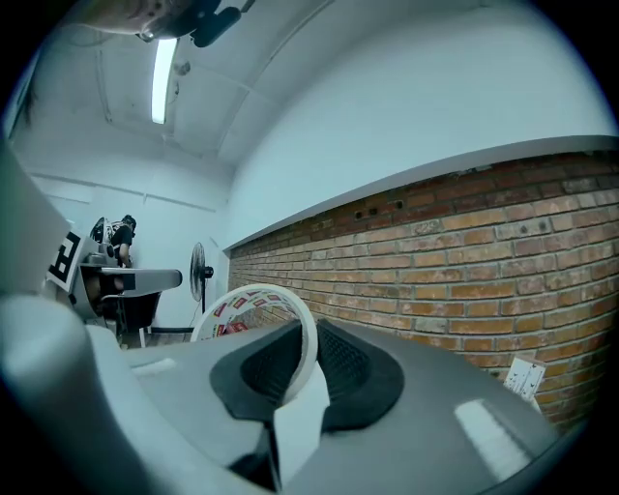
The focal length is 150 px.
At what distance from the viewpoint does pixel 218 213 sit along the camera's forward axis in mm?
2609

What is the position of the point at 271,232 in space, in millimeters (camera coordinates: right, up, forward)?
(-362, 139, 1408)

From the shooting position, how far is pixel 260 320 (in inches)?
52.29

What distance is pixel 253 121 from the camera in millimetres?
1777

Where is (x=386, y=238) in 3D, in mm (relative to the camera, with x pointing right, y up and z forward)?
(344, 36, 594)

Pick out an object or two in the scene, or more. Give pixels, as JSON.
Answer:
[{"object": "roll", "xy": [253, 304]}]

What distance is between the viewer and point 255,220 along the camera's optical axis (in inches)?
53.01

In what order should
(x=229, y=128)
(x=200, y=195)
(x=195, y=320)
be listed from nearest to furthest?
(x=229, y=128), (x=195, y=320), (x=200, y=195)

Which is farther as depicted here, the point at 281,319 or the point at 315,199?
the point at 281,319

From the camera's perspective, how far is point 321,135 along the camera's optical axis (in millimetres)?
807

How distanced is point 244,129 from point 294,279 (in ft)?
8.285

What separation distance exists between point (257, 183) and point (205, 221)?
66.09 inches

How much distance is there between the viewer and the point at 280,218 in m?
1.005

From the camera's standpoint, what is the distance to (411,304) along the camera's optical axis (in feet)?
1.549

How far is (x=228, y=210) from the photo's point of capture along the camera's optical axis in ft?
8.223

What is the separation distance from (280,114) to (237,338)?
232.6 cm

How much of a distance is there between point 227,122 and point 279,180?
6.610 ft

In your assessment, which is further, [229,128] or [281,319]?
[229,128]
